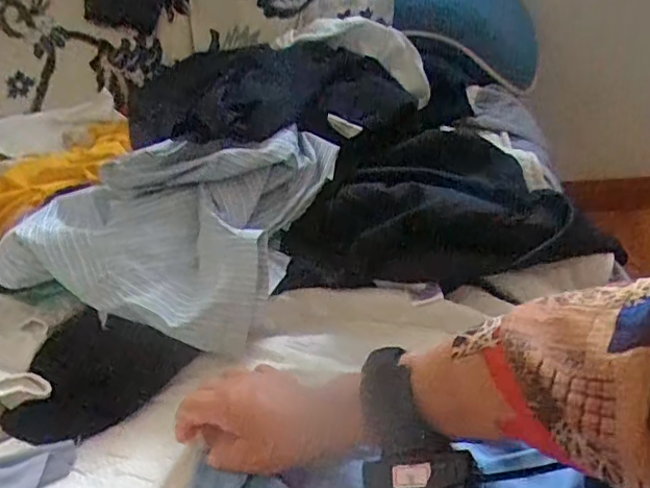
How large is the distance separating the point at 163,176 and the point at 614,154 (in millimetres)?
817

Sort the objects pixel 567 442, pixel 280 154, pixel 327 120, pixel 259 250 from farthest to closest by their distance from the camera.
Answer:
pixel 327 120
pixel 280 154
pixel 259 250
pixel 567 442

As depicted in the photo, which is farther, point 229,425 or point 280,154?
point 280,154

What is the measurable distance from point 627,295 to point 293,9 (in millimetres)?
671

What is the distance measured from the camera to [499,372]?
33.2 centimetres

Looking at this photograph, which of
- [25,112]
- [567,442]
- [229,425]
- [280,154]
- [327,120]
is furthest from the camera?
[25,112]

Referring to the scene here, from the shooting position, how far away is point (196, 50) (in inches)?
34.03

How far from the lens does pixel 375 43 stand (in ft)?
2.466

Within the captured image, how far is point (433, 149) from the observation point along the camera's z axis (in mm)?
624

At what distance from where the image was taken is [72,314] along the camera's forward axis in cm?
59.6

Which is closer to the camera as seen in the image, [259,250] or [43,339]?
[259,250]

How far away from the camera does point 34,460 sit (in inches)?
18.81

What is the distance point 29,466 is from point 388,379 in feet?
0.947

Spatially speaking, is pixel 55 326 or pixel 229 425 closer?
pixel 229 425

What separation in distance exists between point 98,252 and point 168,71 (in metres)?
0.415

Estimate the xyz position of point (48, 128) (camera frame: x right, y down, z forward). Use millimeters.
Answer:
(-340, -142, 776)

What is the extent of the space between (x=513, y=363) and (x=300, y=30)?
60.4 cm

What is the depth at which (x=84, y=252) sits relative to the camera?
524 mm

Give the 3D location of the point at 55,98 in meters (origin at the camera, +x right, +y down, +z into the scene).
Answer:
(-0.351, -0.190, 0.823)

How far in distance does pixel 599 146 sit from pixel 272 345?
0.676m

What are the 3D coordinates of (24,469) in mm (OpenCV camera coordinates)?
(-224, 169, 472)

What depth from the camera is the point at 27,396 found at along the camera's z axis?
51.8 centimetres

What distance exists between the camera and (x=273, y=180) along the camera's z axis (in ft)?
1.971
